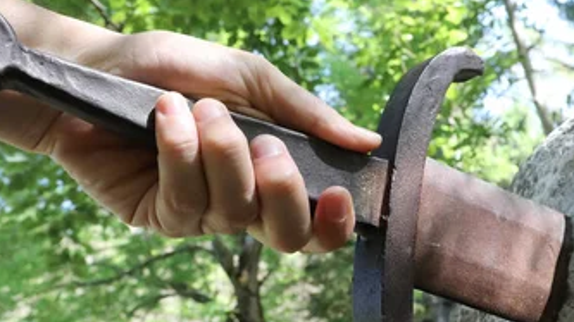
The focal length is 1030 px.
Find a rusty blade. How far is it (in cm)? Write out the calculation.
Pixel: (488, 248)
Edges: (421, 193), (559, 307)
Apparent size = sqrt((559 - 421)^2 + (307 - 193)^2) = 179 px
True size: about 10.2 cm
Depth = focal length * true size / apparent size = 1030 * 10.2 / 179 = 58.7 cm
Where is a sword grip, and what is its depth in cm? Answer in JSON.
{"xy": [90, 95], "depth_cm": 48.1}
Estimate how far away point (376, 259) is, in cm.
53.1
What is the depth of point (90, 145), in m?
0.61
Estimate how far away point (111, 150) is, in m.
0.61
